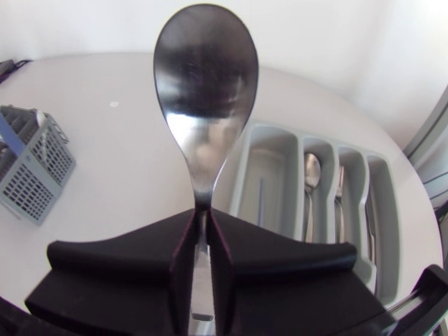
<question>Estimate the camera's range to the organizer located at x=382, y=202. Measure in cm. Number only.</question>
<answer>30.2</answer>
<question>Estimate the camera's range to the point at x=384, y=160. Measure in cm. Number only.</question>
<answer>31.5</answer>
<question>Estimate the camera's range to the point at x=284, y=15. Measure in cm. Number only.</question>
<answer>43.4</answer>
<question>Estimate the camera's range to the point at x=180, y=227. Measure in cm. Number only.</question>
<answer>6.8</answer>
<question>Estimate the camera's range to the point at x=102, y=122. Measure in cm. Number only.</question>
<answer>38.5</answer>
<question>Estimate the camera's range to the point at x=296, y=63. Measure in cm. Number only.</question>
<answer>54.3</answer>
